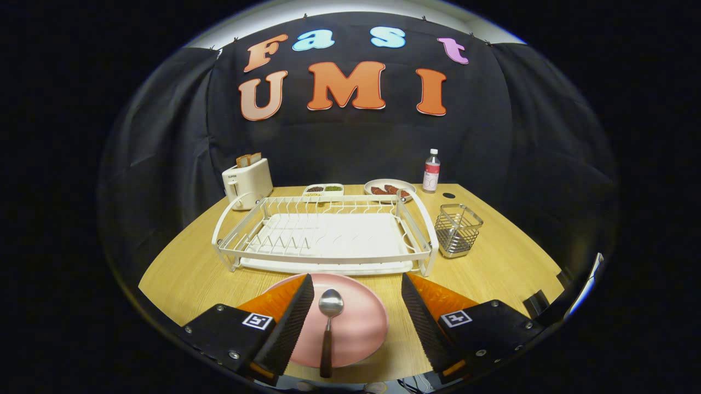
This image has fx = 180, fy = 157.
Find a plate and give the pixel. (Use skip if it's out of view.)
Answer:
column 356, row 323
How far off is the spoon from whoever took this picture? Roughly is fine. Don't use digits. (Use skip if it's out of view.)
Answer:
Two hundred three millimetres.
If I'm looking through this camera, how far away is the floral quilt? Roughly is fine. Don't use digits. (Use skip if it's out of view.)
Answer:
skip
